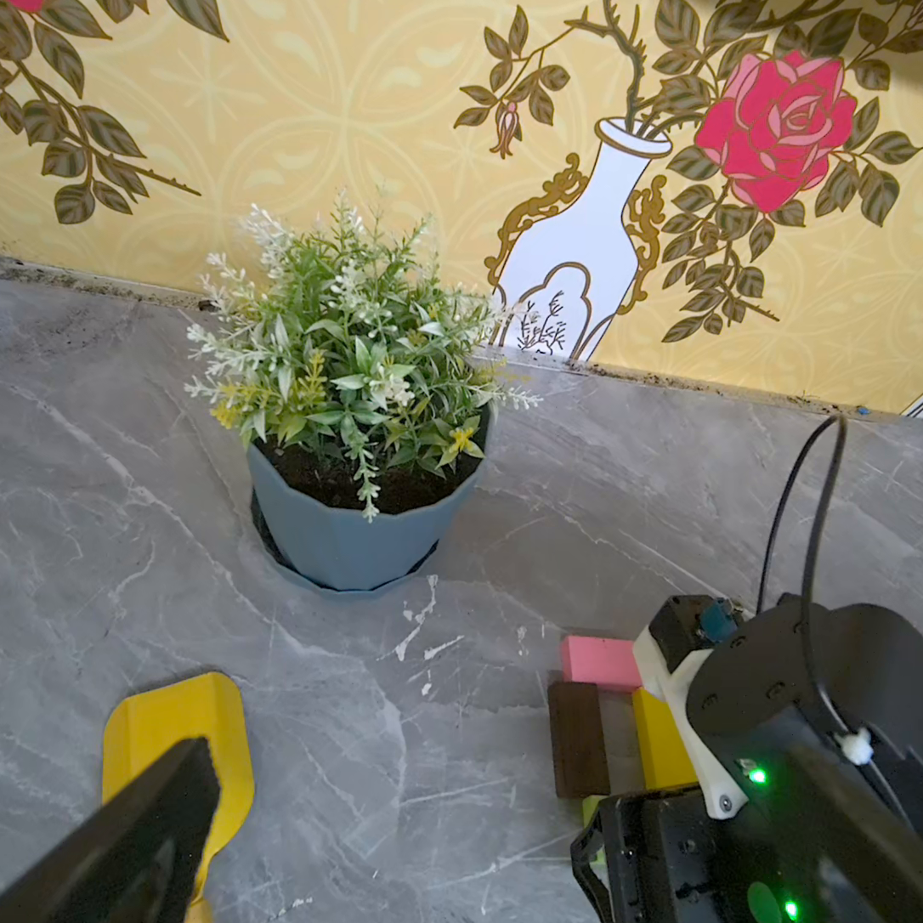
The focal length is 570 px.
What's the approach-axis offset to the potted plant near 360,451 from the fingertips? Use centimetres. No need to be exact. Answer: 16
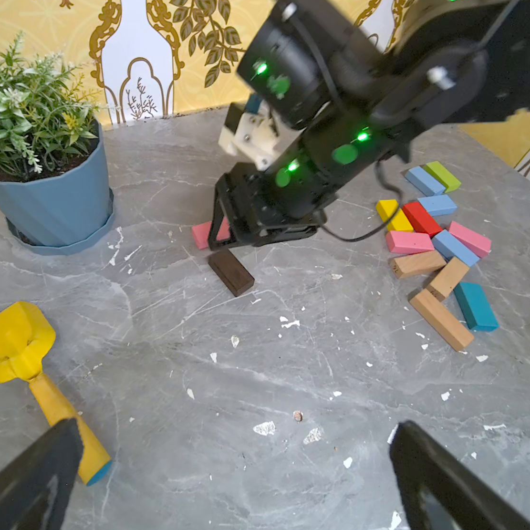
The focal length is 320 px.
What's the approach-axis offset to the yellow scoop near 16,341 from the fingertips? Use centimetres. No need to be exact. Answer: 18
